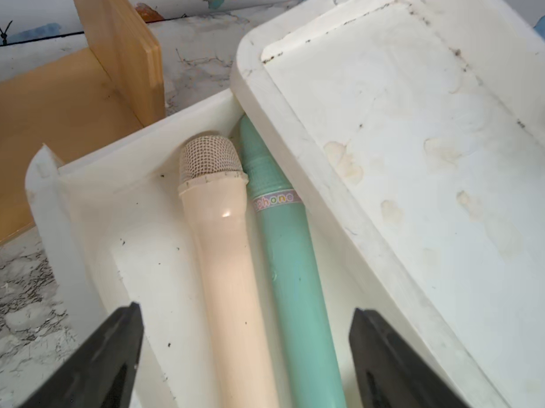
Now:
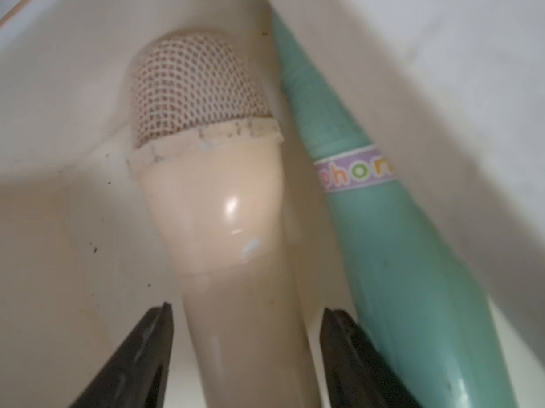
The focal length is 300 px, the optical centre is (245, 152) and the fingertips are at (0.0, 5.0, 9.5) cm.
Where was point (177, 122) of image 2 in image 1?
[214, 169]
